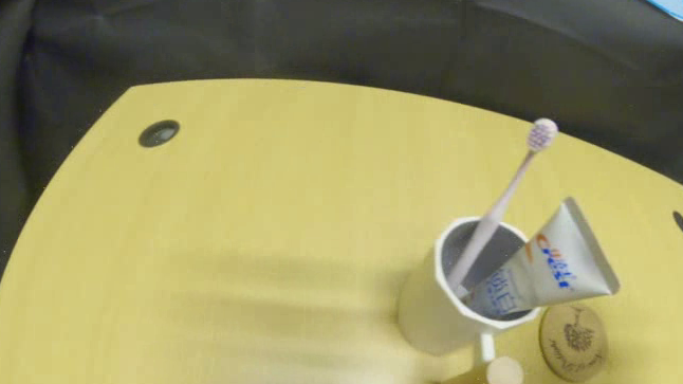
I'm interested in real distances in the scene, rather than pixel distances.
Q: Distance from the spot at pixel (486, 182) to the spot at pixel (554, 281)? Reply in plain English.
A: Going straight from the spot at pixel (554, 281) to the spot at pixel (486, 182) covers 11.0 inches.
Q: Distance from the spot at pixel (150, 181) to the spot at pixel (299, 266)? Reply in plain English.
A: Going straight from the spot at pixel (299, 266) to the spot at pixel (150, 181) covers 8.1 inches.
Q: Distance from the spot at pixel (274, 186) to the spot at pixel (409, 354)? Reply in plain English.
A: Going straight from the spot at pixel (409, 354) to the spot at pixel (274, 186) covers 8.8 inches.
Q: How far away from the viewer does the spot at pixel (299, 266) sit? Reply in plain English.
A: Relative to the camera, the spot at pixel (299, 266) sits at a depth of 11.0 inches.
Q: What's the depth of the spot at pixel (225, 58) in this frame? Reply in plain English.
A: From the look of it, the spot at pixel (225, 58) is 20.6 inches from the camera.
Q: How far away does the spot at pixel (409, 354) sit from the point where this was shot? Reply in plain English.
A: The estimated depth of the spot at pixel (409, 354) from the camera is 9.1 inches.
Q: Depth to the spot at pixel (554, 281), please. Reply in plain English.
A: The scene depth at the spot at pixel (554, 281) is 5.1 inches.
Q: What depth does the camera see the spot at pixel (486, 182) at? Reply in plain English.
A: The depth of the spot at pixel (486, 182) is 15.4 inches.
